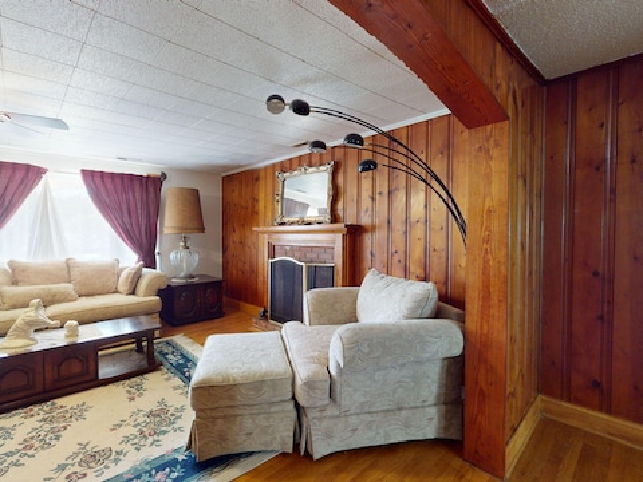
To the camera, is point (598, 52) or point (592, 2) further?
point (598, 52)

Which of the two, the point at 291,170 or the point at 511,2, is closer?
the point at 511,2

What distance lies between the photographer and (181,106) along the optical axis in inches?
89.3

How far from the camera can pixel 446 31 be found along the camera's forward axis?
108cm

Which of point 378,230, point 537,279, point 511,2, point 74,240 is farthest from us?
point 74,240

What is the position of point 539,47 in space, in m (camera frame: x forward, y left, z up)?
(1.67, -1.10, 0.99)

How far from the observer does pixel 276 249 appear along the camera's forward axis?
3.97 m

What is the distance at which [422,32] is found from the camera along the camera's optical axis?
1.05m

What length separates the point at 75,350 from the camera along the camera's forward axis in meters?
2.21

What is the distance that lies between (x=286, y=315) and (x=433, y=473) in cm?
237

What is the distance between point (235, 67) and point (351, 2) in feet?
3.56

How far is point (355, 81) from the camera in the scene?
6.47 ft

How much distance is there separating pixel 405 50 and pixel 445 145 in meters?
1.58

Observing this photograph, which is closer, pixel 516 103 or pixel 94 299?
pixel 516 103

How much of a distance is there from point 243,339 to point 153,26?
179 centimetres

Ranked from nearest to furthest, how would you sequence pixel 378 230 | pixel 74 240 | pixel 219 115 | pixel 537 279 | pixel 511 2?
pixel 511 2
pixel 537 279
pixel 219 115
pixel 378 230
pixel 74 240

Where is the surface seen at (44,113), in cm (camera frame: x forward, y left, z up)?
(232, 222, 102)

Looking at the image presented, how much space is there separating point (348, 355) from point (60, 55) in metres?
2.19

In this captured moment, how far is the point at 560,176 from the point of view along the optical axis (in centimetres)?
207

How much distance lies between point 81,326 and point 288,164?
2.76 metres

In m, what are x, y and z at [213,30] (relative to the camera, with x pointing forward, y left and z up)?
(1.43, 0.51, 0.99)

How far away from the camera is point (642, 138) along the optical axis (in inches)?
71.9

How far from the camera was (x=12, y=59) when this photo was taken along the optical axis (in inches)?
62.0
